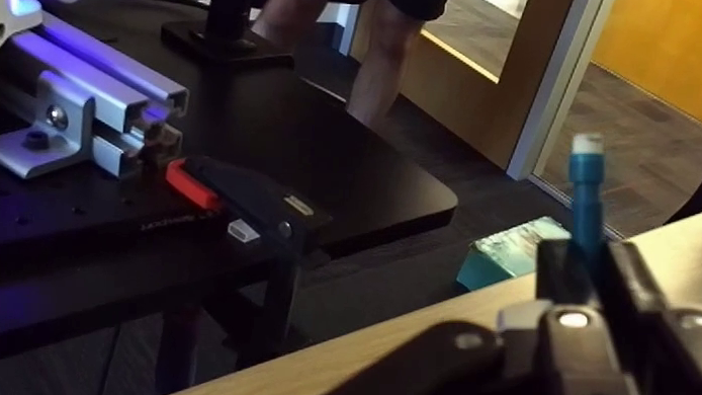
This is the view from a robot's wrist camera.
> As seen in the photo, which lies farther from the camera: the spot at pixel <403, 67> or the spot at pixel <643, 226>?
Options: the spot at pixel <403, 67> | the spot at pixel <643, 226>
the spot at pixel <643, 226>
